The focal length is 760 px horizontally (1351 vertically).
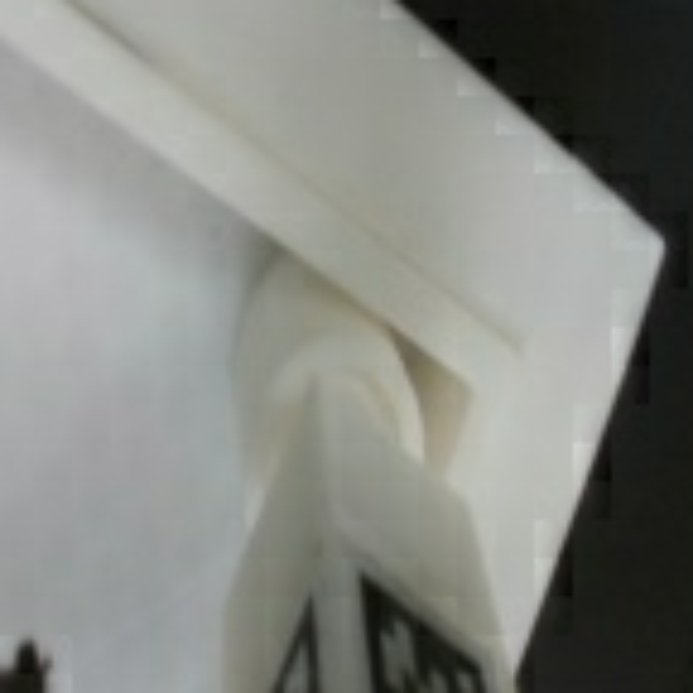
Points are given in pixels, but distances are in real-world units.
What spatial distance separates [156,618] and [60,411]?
34 mm

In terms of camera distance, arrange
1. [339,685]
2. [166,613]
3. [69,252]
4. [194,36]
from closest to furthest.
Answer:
1. [339,685]
2. [194,36]
3. [69,252]
4. [166,613]

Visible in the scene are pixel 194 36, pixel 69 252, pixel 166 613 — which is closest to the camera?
pixel 194 36

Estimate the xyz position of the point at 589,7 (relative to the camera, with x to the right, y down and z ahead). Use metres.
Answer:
(0.050, -0.039, 0.159)

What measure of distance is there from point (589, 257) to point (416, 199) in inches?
1.33

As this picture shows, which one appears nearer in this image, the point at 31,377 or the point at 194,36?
the point at 194,36

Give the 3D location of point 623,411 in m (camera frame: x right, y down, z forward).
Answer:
(0.065, 0.009, 0.183)

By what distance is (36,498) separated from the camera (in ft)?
0.50

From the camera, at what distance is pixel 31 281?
0.14 metres

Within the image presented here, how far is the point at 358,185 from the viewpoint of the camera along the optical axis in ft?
0.42

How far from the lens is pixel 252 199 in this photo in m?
0.12

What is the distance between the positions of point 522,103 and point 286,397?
0.210ft

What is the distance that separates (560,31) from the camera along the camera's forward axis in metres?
0.16

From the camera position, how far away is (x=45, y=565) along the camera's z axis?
15.7cm

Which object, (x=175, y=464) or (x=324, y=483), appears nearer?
(x=324, y=483)

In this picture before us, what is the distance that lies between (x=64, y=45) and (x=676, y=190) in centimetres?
13.1

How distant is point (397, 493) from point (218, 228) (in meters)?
0.05

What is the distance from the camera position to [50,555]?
0.516 feet

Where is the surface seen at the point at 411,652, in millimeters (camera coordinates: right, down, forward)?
(8, 22, 99)

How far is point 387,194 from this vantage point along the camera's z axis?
0.13 m

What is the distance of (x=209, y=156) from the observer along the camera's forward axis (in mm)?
121

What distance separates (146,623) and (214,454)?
2.7cm
